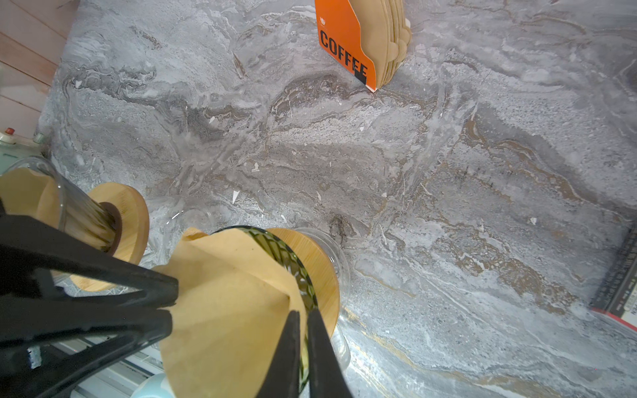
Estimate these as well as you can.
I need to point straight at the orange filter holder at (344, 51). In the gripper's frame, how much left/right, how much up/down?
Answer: The alignment correction needed for the orange filter holder at (344, 51) in the tool frame is 5.6cm to the right and 11.3cm up.
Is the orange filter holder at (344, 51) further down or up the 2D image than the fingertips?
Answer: In the 2D image, the orange filter holder at (344, 51) appears further up.
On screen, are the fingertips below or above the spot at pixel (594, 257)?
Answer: The fingertips appear below the spot at pixel (594, 257) in the photo.
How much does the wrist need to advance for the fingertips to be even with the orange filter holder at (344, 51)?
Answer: Along where the gripper points, the separation between its tips and the orange filter holder at (344, 51) is 26.8cm.
